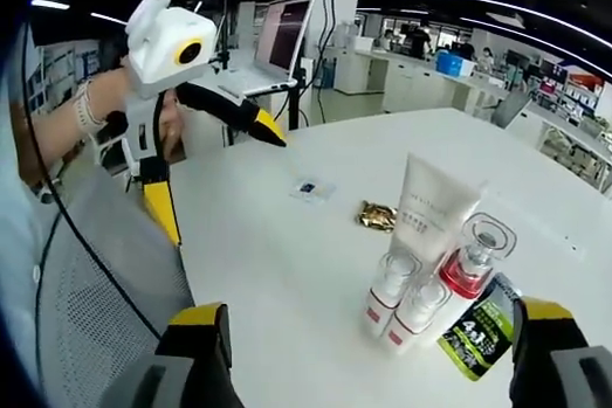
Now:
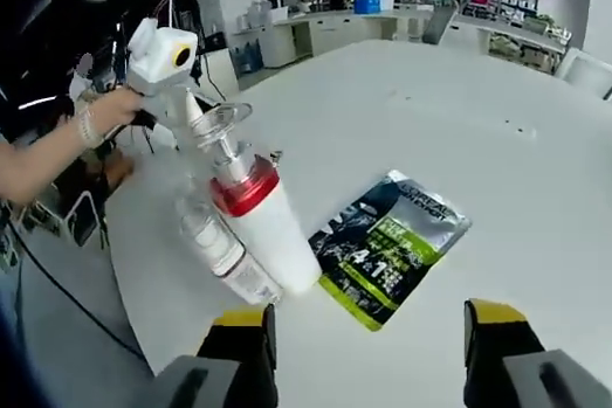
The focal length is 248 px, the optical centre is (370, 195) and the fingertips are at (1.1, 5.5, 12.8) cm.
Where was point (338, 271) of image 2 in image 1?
[452, 333]
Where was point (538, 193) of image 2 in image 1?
[577, 302]
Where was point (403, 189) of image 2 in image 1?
[498, 280]
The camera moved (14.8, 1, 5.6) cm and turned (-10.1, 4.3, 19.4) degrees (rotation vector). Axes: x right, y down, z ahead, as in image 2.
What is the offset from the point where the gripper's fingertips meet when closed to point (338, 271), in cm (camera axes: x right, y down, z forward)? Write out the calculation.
Match in image 1: (452, 333)
Lens distortion: too large to triangulate
Depth by eye: about 21.9 cm
Right of the camera: about -2.9 cm
Down from the camera: about 7.1 cm
From the fingertips = (right, down, depth) - fingertips = (-2.9, 7.1, 21.9) - (1.1, 5.5, 12.8) = (-4.0, 1.6, 9.1) cm
Would closing now pinch that exact spot? no
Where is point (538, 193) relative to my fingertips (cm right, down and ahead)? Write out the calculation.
Match in image 1: (577, 302)
Lens distortion: too large to triangulate
Depth by eye: about 26.7 cm
Right of the camera: about 21.8 cm
Down from the camera: about -0.2 cm
From the fingertips = (right, down, depth) - fingertips = (21.8, -0.2, 26.7) - (1.1, 5.5, 12.8) = (20.7, -5.7, 13.9) cm
Would closing now pinch that exact spot? no
